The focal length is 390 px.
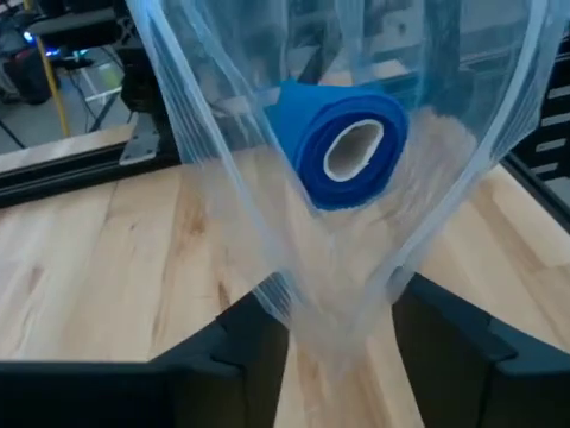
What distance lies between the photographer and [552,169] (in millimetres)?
585

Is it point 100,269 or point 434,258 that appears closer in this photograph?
point 434,258

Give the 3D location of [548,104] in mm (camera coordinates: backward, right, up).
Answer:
(-520, 374, 157)

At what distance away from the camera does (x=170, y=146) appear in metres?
0.54

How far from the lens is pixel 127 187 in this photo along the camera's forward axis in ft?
1.73

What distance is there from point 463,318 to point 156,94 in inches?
18.55

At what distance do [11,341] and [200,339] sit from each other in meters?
0.39

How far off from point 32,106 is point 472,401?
14.038 feet

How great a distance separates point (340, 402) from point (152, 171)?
407 millimetres

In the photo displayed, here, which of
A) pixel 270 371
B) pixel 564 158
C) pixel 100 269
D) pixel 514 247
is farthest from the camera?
pixel 564 158

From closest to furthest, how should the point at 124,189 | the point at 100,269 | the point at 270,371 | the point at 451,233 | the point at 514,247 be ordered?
1. the point at 270,371
2. the point at 514,247
3. the point at 451,233
4. the point at 100,269
5. the point at 124,189

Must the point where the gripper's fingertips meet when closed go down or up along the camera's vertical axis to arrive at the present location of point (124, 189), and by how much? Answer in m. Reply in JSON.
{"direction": "up", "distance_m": 0.052}

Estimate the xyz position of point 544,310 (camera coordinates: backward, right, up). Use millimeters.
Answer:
(-265, 188, -70)

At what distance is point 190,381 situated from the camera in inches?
1.41

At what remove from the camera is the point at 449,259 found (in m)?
0.32

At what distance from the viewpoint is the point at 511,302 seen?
27.6 centimetres

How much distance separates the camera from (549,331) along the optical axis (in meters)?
0.25

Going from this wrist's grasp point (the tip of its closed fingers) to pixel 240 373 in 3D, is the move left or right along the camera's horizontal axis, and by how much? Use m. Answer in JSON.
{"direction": "left", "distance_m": 0.024}

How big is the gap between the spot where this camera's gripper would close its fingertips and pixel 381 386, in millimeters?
180

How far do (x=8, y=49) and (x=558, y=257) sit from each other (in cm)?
435.6

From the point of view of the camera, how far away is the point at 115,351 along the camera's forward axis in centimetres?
32.7

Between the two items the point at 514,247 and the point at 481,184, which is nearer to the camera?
the point at 514,247

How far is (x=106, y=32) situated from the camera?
444 millimetres

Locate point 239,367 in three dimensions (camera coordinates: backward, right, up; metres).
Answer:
(-0.055, -0.006, -0.022)

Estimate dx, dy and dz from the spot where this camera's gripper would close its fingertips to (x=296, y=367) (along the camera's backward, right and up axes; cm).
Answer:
(-17.0, -0.9, -9.2)

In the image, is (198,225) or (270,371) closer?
(270,371)

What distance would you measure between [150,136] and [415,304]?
0.55 m
